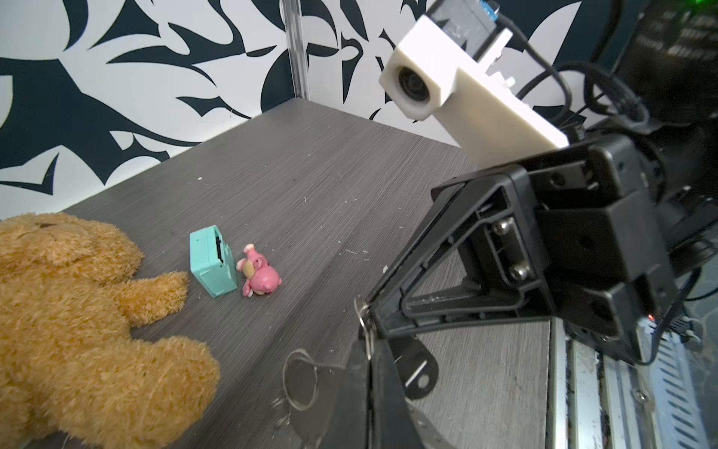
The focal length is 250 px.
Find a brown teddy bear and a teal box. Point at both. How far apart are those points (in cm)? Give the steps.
Brown teddy bear: at (95, 384), depth ≈ 18.3 cm
Teal box: at (210, 254), depth ≈ 28.8 cm
Gap in the image plane ≈ 7.4 cm
Depth gap = 28.8 - 18.3 = 10.5 cm
Total distance = √(gap in the image plane² + depth gap²) = √(7.4² + 10.5²) = 12.8 cm
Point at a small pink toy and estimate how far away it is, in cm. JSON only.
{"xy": [263, 283], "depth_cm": 30.1}
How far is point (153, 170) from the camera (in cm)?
49.3
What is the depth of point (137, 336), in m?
0.282
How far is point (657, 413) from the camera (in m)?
0.251
